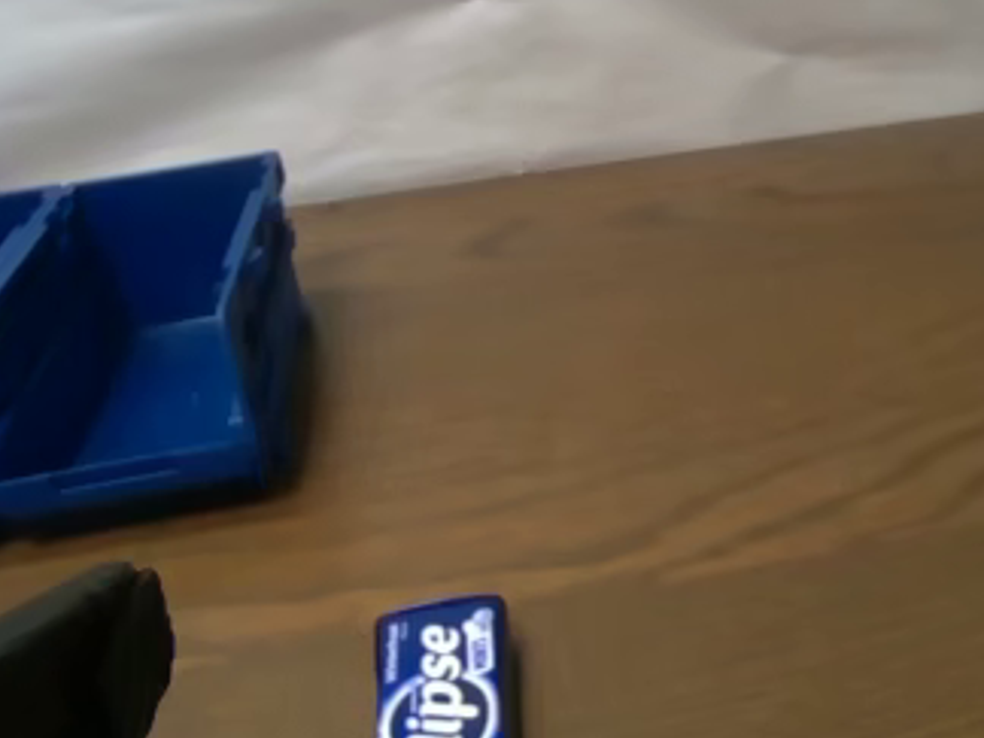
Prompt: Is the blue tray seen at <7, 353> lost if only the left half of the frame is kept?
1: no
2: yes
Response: 1

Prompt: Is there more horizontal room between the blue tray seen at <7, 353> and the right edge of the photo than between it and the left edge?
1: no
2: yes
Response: 2

